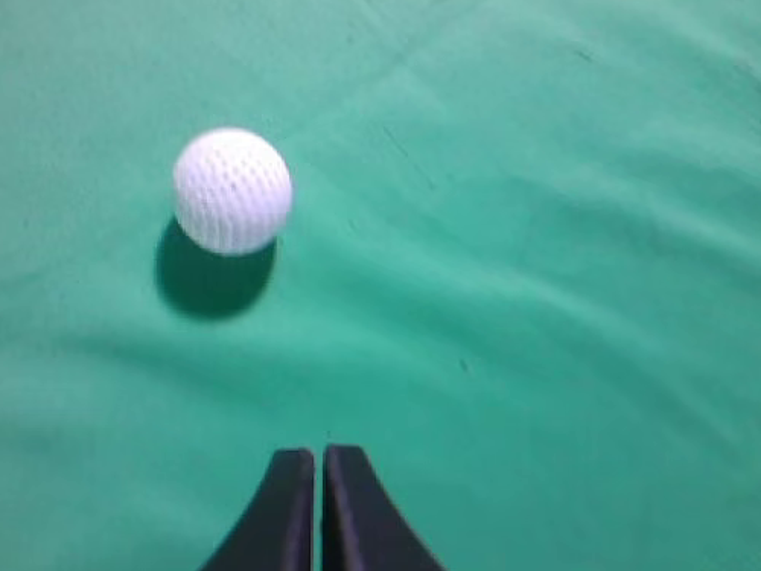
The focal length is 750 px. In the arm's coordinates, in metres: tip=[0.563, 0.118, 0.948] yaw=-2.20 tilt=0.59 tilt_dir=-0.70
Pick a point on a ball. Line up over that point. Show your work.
Ball: at (232, 191)
Spot straight below the gripper: (297, 490)
Gap right in the picture ≈ -0.023 m
Gap up in the picture ≈ 0.090 m
Picture right, in the arm's axes = (cos(yaw), sin(yaw)) = (cos(-2.20), sin(-2.20)) = (-0.589, -0.808)
Picture up, in the arm's axes = (-sin(yaw), cos(yaw)) = (0.808, -0.589)
Move = gap right · picture right + gap up · picture up = -0.023 · (-0.589, -0.808) + 0.090 · (0.808, -0.589) = (0.086, -0.034) m
New position = tip + move = (0.563, 0.118) + (0.086, -0.034) = (0.649, 0.084) m
Length of the move = √(0.086² + (-0.034)²) = 0.092 m
Lined up to begin with (within 0.02 m)? 0.092 ≥ 0.02, so no
